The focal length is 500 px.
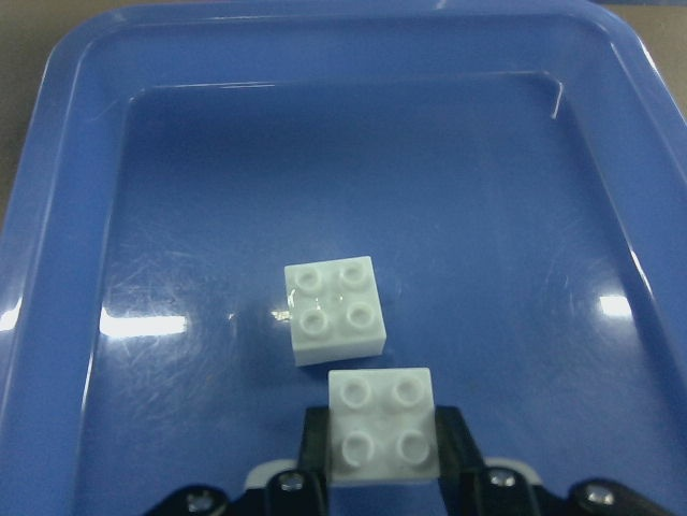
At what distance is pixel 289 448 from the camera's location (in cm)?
16.9

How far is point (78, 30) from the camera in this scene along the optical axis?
0.22m

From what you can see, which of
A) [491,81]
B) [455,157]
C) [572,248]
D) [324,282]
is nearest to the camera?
[324,282]

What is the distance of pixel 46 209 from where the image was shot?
0.590ft

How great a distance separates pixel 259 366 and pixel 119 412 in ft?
0.17

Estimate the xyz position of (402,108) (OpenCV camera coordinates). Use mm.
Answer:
(26, -72, 245)

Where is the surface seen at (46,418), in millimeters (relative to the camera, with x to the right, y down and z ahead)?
(-99, 54, 161)

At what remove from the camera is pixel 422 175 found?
0.23 meters

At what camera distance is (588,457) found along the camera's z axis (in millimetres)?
170

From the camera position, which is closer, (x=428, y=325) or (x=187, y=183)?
(x=428, y=325)

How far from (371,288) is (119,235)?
0.363 feet

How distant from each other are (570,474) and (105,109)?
0.791ft

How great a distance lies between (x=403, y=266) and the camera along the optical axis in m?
0.20

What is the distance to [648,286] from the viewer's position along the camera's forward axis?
200 mm

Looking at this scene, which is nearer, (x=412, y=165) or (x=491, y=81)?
(x=412, y=165)

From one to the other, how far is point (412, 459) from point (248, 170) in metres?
0.14

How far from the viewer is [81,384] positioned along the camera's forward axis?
17.7 cm

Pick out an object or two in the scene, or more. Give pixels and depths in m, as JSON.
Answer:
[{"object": "loose block", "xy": [334, 311], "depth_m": 0.171}, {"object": "held block", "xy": [382, 428], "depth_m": 0.145}]
